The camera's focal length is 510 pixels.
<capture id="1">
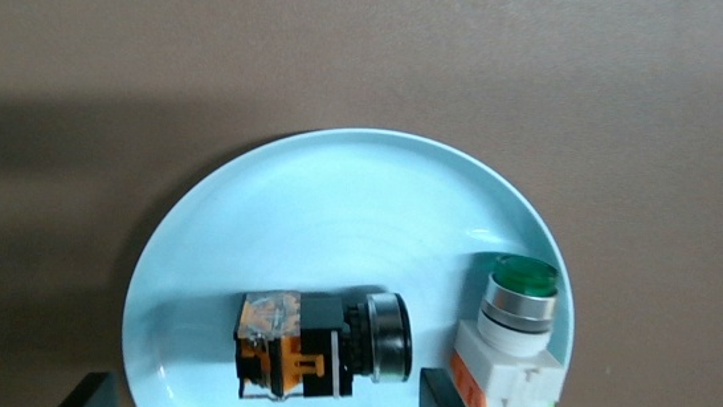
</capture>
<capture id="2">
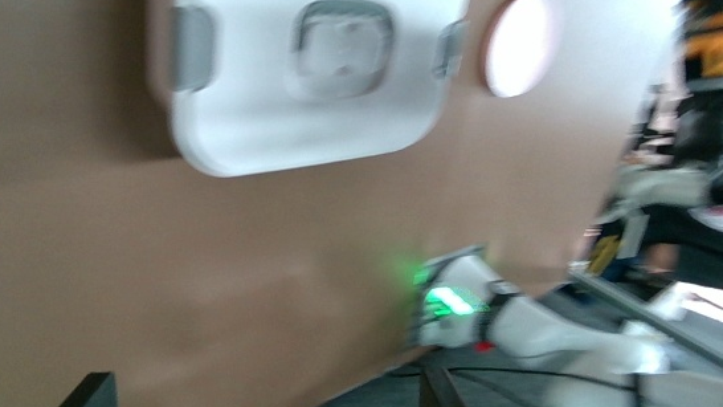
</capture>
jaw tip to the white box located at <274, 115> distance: 35 centimetres
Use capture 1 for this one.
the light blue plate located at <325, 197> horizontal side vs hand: right
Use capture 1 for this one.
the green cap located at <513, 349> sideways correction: right: 9 centimetres
